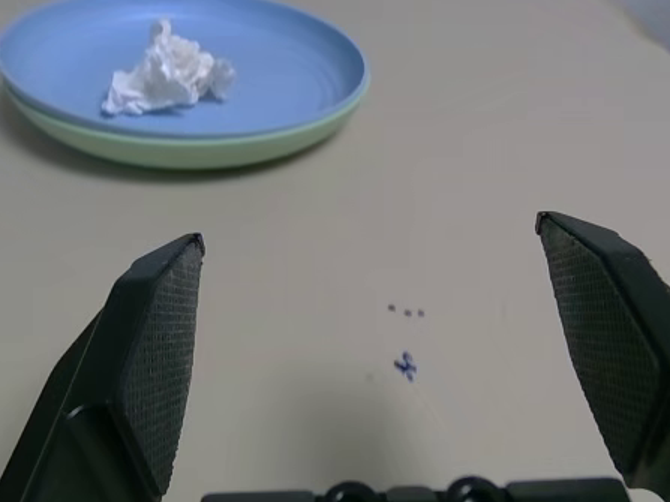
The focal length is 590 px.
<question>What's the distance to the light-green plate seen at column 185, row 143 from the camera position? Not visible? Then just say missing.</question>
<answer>about 26.2 centimeters</answer>
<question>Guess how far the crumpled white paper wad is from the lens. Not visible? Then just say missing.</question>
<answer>about 29.6 centimeters</answer>
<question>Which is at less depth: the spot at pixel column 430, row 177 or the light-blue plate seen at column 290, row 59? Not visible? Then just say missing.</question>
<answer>the spot at pixel column 430, row 177</answer>
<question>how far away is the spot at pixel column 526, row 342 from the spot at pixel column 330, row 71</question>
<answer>about 21.4 centimeters</answer>
